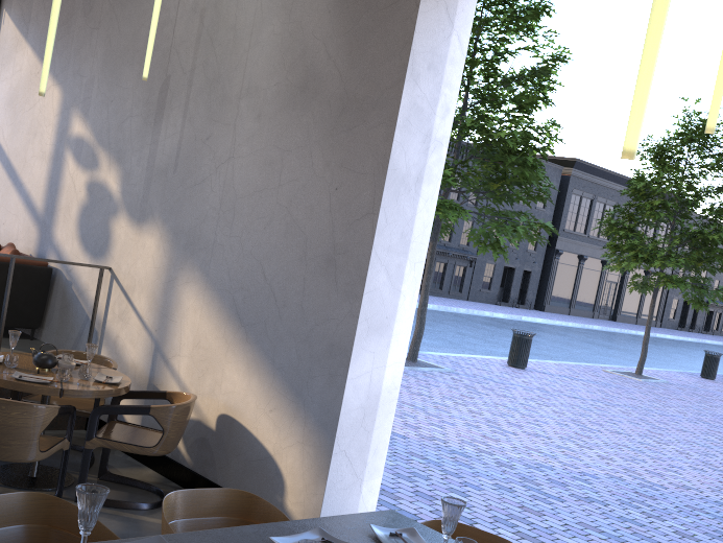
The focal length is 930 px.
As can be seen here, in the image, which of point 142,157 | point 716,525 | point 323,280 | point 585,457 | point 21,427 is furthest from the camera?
point 585,457

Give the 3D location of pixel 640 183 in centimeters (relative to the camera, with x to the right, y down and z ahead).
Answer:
(642, -203, 2132)

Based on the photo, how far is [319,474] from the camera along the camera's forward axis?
577 centimetres

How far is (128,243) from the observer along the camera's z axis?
7.66 meters

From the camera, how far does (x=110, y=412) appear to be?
19.7ft

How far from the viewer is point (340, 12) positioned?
6.10 metres

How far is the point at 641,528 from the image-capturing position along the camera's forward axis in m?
8.24

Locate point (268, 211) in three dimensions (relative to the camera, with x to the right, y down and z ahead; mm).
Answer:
(-639, -412, 6412)

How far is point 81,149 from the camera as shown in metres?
8.40

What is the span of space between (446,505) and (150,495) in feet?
13.6

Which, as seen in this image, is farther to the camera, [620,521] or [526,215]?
[526,215]

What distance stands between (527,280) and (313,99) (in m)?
41.4

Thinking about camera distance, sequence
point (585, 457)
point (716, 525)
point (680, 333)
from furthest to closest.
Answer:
point (680, 333) > point (585, 457) > point (716, 525)

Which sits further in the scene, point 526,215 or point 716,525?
point 526,215

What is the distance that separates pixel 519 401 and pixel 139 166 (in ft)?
28.5

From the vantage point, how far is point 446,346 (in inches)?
871

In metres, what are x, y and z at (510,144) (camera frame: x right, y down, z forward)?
(2.35, -1.99, 14.62)

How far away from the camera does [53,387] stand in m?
5.83

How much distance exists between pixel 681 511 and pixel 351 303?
5.31 m

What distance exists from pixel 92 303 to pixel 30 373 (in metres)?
1.91

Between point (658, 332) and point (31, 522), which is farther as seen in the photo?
point (658, 332)

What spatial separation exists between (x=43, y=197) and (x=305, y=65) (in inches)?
146

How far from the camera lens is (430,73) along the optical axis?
5.76 metres
